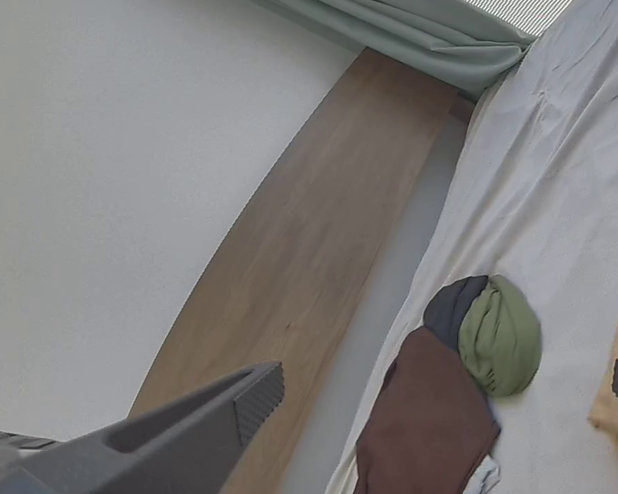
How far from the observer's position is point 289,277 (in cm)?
96.8

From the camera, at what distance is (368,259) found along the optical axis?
0.986 metres

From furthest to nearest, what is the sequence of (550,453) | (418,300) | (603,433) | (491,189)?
(418,300), (491,189), (550,453), (603,433)

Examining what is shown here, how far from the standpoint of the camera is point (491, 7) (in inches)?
33.37

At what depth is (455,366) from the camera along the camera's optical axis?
16.54 inches

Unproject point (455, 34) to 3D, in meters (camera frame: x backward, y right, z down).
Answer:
(-0.935, 0.424, -0.677)

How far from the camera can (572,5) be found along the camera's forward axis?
605 mm

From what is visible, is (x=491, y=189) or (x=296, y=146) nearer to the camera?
(x=491, y=189)

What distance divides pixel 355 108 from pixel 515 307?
926mm

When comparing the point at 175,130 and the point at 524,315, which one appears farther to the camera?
the point at 175,130

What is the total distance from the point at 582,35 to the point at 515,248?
0.501m

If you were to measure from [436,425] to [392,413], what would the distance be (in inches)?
3.36

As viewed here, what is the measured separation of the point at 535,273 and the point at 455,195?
518 millimetres

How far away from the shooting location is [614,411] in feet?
0.507

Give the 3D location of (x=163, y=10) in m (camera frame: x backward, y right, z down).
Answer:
(-1.252, -0.636, -0.867)

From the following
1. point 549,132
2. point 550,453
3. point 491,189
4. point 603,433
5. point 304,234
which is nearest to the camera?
point 603,433

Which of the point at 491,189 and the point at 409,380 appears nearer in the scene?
the point at 409,380

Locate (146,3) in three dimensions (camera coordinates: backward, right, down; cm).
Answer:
(-125.8, -72.1, -90.7)

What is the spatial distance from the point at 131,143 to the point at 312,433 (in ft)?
3.139

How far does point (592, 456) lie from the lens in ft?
0.641

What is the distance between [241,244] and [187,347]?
0.959ft

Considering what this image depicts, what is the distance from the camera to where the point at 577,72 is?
0.455 metres

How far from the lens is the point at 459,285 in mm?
491
